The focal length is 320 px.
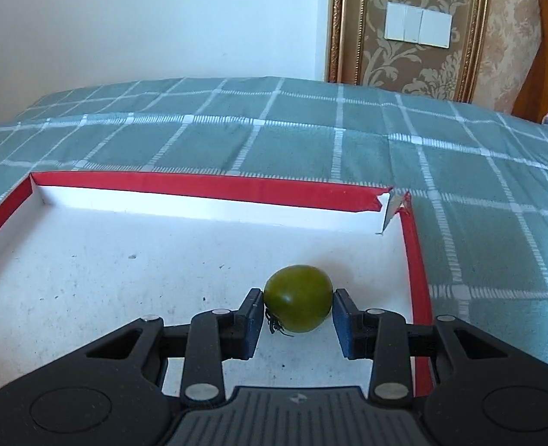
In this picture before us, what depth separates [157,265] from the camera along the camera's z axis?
19.8cm

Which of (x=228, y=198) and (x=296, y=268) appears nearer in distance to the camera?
(x=296, y=268)

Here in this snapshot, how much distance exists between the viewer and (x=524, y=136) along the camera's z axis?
0.36m

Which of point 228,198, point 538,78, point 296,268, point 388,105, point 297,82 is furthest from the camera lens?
point 538,78

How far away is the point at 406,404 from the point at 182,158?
296 mm

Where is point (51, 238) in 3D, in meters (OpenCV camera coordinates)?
(-0.181, 0.013, 0.217)

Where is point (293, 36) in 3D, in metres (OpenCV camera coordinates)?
(0.039, -0.433, 0.663)

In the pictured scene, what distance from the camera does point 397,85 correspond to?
0.67 m

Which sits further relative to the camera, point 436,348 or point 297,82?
point 297,82

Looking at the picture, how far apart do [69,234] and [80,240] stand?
0.051 feet

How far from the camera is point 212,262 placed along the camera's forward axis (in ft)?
0.66

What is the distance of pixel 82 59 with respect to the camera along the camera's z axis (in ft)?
2.09

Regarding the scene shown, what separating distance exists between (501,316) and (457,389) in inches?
6.15

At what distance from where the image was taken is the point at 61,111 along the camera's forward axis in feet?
1.45

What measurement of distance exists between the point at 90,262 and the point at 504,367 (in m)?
0.23

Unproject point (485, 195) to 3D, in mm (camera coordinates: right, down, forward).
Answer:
(196, -26, 254)

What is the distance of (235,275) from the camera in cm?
19.2

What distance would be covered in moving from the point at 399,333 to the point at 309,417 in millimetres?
40

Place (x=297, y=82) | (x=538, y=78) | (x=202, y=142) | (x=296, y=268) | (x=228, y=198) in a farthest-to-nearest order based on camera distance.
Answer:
(x=538, y=78), (x=297, y=82), (x=202, y=142), (x=228, y=198), (x=296, y=268)

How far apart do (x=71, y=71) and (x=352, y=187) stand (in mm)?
823

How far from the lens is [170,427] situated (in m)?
0.05

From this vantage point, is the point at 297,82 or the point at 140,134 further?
the point at 297,82

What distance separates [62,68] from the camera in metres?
0.64
